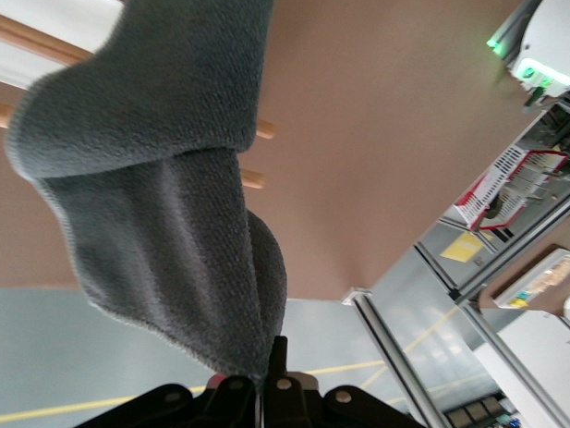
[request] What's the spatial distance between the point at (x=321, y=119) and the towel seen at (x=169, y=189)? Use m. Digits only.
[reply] 0.365
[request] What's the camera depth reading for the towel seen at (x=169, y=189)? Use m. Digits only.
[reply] 0.147
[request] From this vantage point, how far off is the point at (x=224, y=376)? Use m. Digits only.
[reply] 0.131
